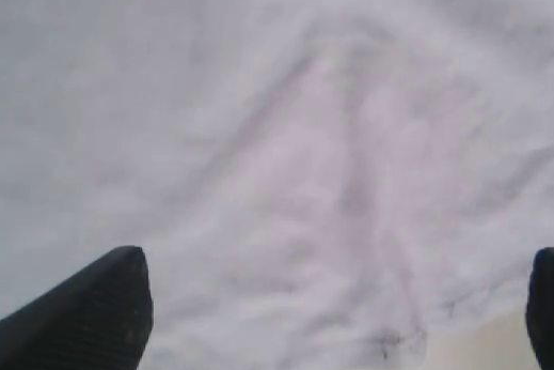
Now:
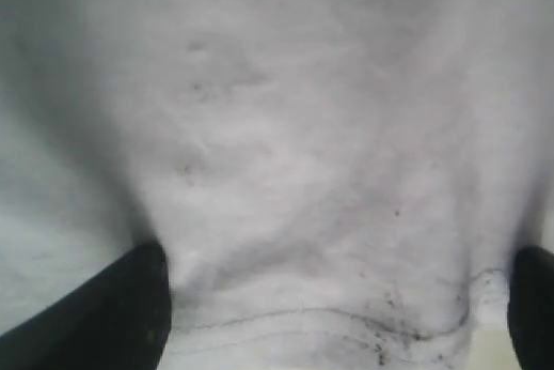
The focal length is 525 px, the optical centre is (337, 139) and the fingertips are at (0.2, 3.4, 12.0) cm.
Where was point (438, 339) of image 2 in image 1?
[408, 339]
